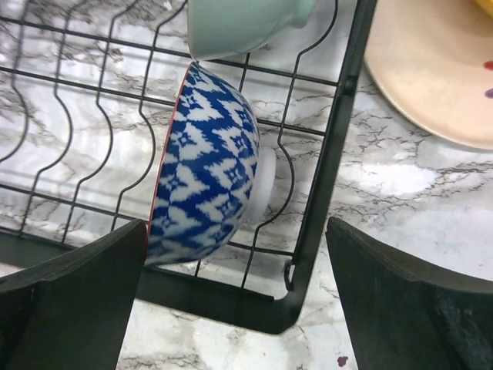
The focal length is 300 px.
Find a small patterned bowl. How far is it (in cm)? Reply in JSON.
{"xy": [206, 179], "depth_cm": 12.8}
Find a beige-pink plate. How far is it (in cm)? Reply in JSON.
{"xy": [428, 57], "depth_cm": 22.4}
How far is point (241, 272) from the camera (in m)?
0.246
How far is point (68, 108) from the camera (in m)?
0.253
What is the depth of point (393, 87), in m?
0.225
